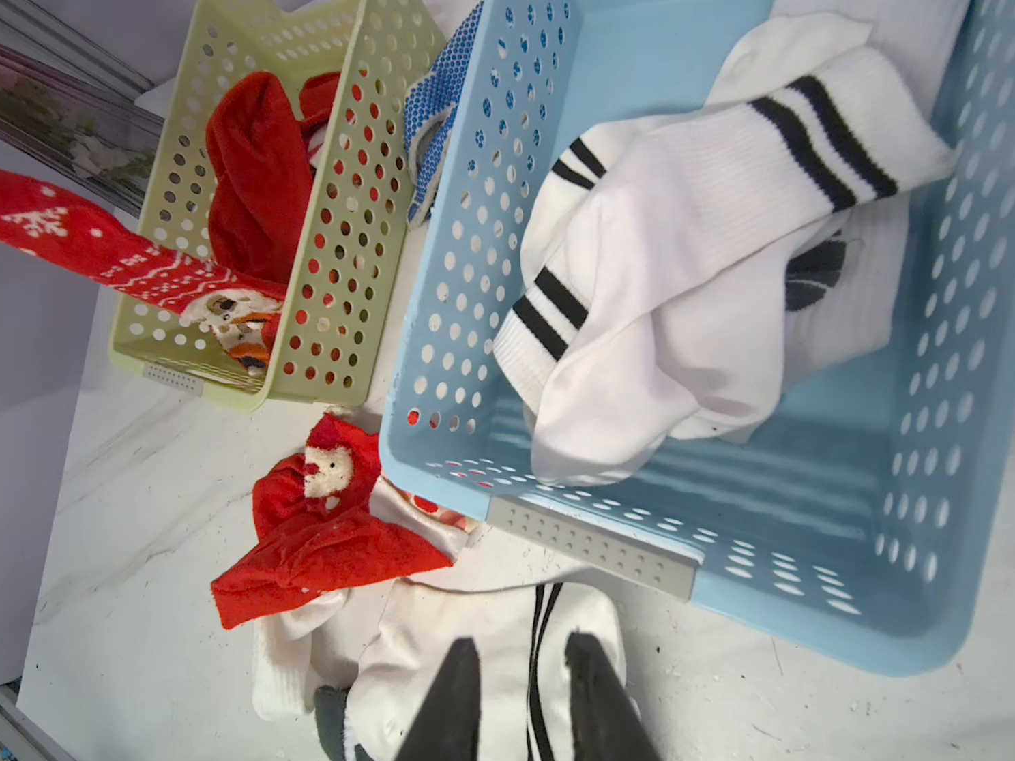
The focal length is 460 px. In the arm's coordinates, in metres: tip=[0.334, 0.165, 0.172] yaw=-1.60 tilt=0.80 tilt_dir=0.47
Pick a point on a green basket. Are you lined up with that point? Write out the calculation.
Green basket: pixel (379, 41)
Spot straight below the gripper: (659, 574)
Offset right in the image ≈ -0.141 m
Offset up in the image ≈ 0.295 m
Image right, in the arm's axes = (cos(yaw), sin(yaw)) = (cos(-1.60), sin(-1.60)) = (-0.029, -1.000)
Image up, in the arm's axes = (-sin(yaw), cos(yaw)) = (1.000, -0.029)
Move = offset right × image right + offset up × image up = -0.141 × (-0.029, -1.000) + 0.295 × (1.000, -0.029) = (0.299, 0.132) m
Target = tip + move = (0.334, 0.165) + (0.299, 0.132) = (0.633, 0.297) m
Length of the move = √(0.299² + 0.132²) = 0.327 m
Lined up (within 0.02 m)? 0.327 ≥ 0.02, so no
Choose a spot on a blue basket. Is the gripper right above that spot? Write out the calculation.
Blue basket: pixel (825, 530)
Spot straight below the gripper: (659, 574)
Offset right in the image ≈ 0.072 m
Offset up in the image ≈ 0.022 m
Image right, in the arm's axes = (cos(yaw), sin(yaw)) = (cos(-1.60), sin(-1.60)) = (-0.029, -1.000)
Image up, in the arm's axes = (-sin(yaw), cos(yaw)) = (1.000, -0.029)
Move = offset right × image right + offset up × image up = 0.072 × (-0.029, -1.000) + 0.022 × (1.000, -0.029) = (0.020, -0.073) m
Target = tip + move = (0.334, 0.165) + (0.020, -0.073) = (0.354, 0.092) m
Length of the move = √(0.020² + (-0.073)²) = 0.076 m
Lined up (within 0.02 m)? 0.076 ≥ 0.02, so no
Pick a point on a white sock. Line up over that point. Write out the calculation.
White sock: pixel (511, 620)
Spot straight below the gripper: (659, 574)
Offset right in the image ≈ -0.083 m
Offset up in the image ≈ -0.028 m
Image right, in the arm's axes = (cos(yaw), sin(yaw)) = (cos(-1.60), sin(-1.60)) = (-0.029, -1.000)
Image up, in the arm's axes = (-sin(yaw), cos(yaw)) = (1.000, -0.029)
Move = offset right × image right + offset up × image up = -0.083 × (-0.029, -1.000) + (-0.028) × (1.000, -0.029) = (-0.026, 0.084) m
Target = tip + move = (0.334, 0.165) + (-0.026, 0.084) = (0.308, 0.249) m
Length of the move = √((-0.026)² + 0.084²) = 0.088 m
Lined up before the move (within 0.02 m)? 0.088 ≥ 0.02, so no
